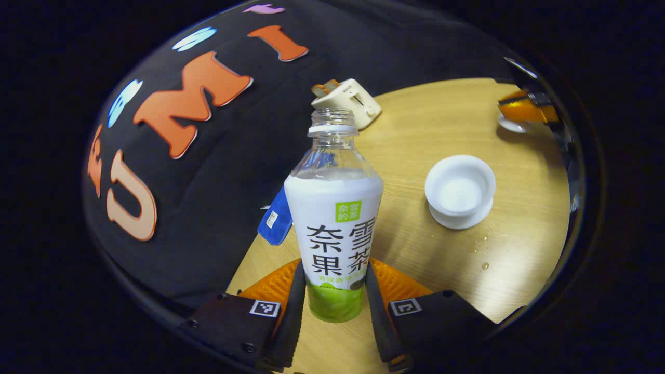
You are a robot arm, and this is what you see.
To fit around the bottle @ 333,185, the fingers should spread 5.0 centimeters.
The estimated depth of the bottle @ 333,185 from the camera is 7.7 centimeters.
